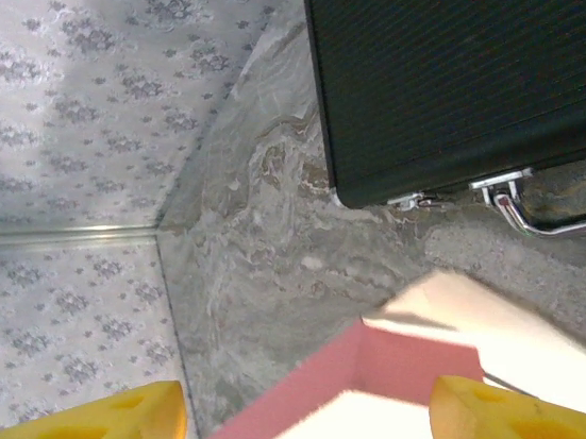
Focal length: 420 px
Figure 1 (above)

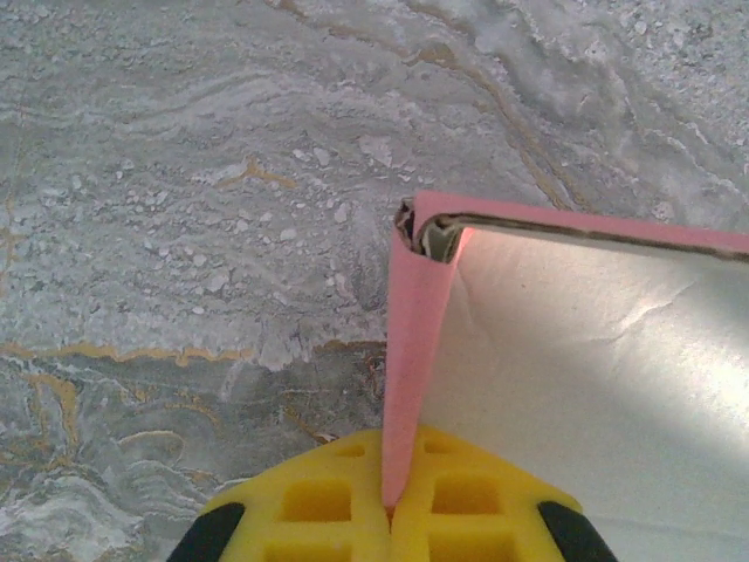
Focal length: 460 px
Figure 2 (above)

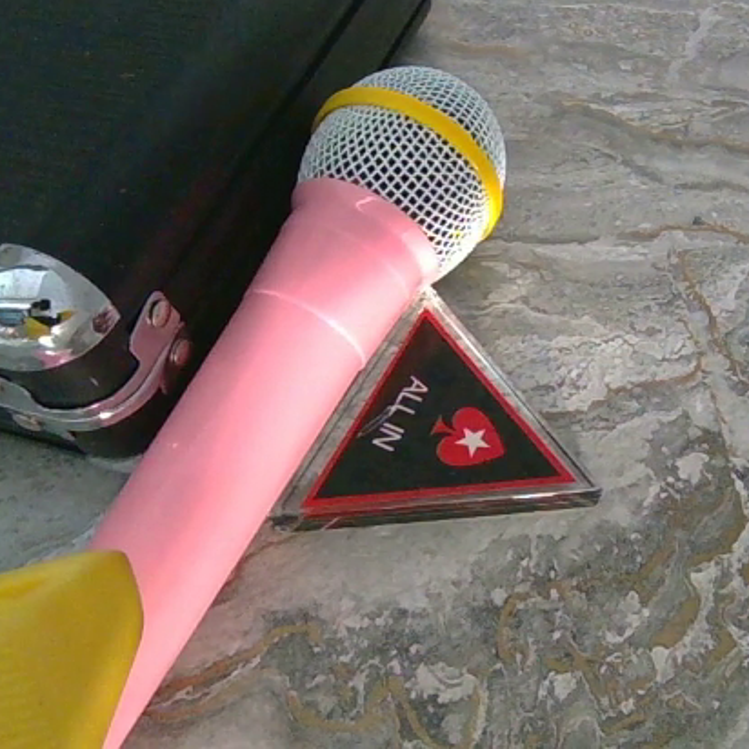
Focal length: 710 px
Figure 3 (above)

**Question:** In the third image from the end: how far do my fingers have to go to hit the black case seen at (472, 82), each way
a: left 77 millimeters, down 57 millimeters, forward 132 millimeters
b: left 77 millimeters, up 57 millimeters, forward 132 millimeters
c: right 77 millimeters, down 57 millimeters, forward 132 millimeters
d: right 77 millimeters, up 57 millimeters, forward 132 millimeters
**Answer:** d

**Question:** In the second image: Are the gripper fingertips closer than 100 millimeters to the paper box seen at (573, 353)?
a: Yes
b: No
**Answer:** a

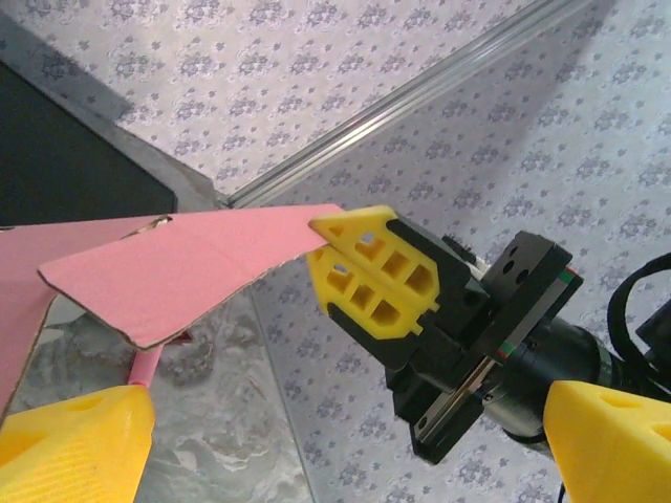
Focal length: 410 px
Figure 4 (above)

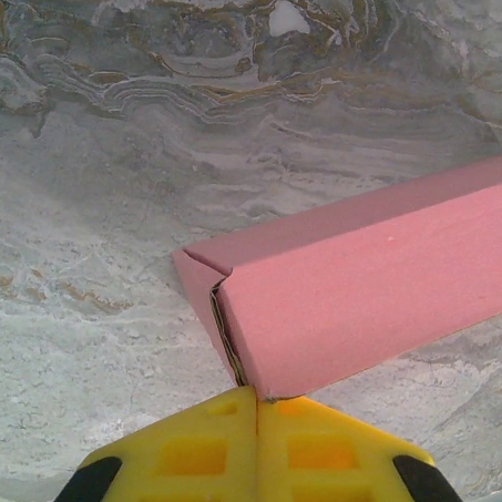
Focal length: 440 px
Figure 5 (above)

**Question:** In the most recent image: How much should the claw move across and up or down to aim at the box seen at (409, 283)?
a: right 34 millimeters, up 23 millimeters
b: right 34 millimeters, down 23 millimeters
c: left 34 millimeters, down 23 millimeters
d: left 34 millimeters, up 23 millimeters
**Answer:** a

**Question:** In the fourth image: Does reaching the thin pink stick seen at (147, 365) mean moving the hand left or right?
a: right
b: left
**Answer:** b

